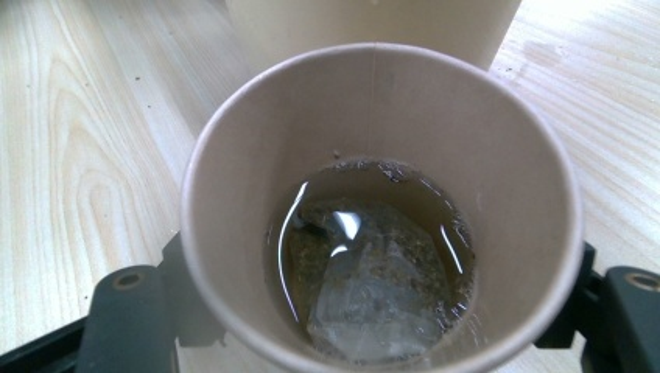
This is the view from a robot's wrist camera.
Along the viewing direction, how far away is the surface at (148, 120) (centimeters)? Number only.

19.4

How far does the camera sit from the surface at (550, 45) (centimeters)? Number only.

20.7

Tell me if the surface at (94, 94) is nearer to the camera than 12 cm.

No.

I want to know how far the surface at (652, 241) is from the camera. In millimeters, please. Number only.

134

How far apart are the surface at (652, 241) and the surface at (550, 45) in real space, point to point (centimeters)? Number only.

13.1

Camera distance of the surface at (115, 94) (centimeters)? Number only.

21.0

